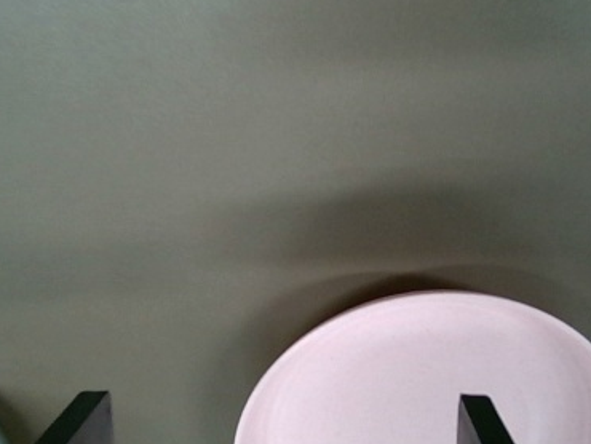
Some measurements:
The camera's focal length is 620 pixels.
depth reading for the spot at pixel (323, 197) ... 28.8 centimetres
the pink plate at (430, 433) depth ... 33.0 centimetres
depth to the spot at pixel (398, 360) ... 31.5 centimetres
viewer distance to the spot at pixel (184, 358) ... 32.0 centimetres
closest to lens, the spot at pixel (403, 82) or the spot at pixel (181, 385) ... the spot at pixel (403, 82)
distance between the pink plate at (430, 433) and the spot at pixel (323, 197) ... 14.4 centimetres
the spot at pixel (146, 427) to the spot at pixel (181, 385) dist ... 3.3 centimetres
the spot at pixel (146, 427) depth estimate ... 33.5 centimetres
